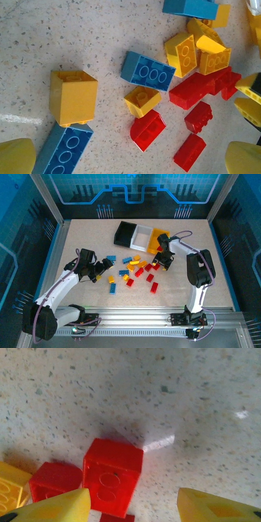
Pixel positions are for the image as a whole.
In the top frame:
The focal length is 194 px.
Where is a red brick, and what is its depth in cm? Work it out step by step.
Position in the image: (148, 130)
Edges: (133, 141), (158, 113)
Size in the image = √((158 − 133)² + (141 − 113)²) = 38 px
Real size ≈ 4.7 cm
Distance from the camera = focal length × real size ÷ size in the image = 194 × 4.7 ÷ 38 = 24.0 cm
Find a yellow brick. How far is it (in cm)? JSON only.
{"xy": [73, 97], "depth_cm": 15.9}
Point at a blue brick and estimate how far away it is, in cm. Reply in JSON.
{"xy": [62, 155], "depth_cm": 18.7}
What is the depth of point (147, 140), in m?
0.252
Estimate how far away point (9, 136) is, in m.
0.170
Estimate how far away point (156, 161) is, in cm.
32.5
